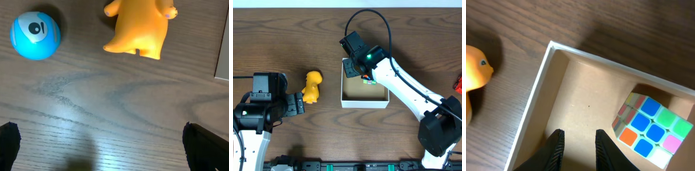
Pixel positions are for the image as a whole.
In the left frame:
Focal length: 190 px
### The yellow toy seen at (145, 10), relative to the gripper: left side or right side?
For the yellow toy seen at (145, 10), it's right.

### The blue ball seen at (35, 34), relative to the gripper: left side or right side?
For the blue ball seen at (35, 34), it's left.

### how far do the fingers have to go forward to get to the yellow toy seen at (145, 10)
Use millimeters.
Approx. 144 millimeters.

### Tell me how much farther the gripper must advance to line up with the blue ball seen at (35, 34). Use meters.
Estimated 0.131 meters.

